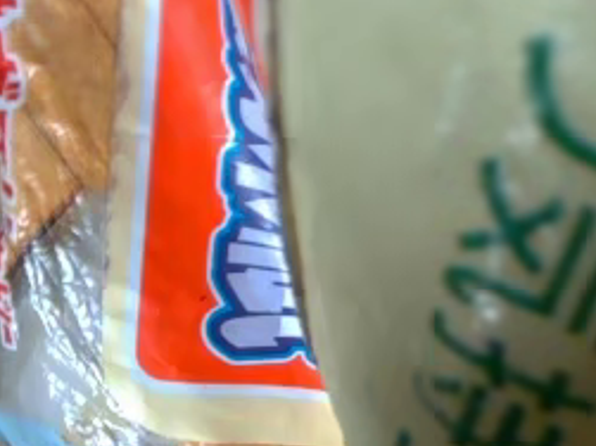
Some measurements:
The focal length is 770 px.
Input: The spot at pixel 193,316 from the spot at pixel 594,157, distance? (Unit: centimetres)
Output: 5.2 cm
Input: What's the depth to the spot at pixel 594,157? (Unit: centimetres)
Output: It's about 4.4 cm away.
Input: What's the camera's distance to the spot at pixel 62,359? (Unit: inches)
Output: The spot at pixel 62,359 sits about 3.6 in away.
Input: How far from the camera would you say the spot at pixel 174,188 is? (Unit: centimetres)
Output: 8.2 cm, roughly.
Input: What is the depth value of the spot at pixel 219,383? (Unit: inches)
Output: Estimated at 3.4 in.
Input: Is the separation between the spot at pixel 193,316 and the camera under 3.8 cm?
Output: nope
